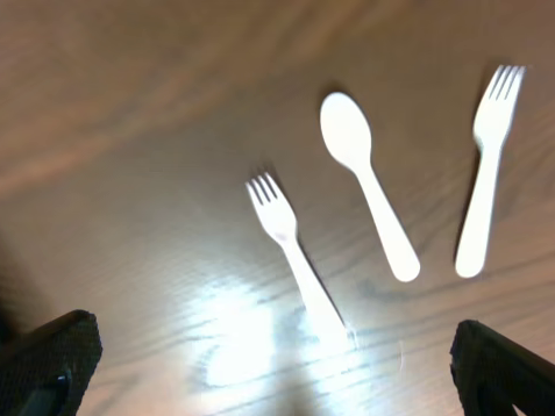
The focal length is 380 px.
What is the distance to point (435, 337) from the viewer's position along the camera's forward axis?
0.327 m

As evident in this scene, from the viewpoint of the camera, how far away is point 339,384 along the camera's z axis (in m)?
0.336

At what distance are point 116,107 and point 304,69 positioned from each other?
13.8cm

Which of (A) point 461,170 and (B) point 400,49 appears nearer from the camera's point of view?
(B) point 400,49

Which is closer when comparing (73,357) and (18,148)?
(73,357)

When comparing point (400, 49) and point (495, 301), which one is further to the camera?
point (495, 301)

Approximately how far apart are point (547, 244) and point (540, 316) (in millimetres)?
66

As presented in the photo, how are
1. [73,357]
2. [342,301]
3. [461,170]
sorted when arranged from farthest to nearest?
1. [342,301]
2. [461,170]
3. [73,357]

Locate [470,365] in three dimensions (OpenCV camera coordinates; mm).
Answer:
(45, 37, 88)

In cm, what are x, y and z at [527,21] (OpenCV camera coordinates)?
(17.7, -13.2, 26.6)

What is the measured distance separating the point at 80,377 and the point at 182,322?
23.5 cm

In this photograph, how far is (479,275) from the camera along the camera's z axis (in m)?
0.313

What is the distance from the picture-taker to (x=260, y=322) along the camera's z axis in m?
0.319

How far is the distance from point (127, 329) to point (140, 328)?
11mm

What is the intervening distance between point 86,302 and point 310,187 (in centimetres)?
20.7

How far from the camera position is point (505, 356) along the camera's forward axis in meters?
0.076

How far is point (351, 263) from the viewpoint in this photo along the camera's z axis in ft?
1.009

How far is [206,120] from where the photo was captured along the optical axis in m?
0.276

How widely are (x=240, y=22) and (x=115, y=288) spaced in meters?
0.228

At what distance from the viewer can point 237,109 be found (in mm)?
275

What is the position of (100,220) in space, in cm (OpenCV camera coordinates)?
(-13.8, 1.0, 29.3)

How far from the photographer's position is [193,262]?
0.303 m

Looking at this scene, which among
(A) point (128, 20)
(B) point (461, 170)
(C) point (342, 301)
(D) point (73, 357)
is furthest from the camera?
(C) point (342, 301)
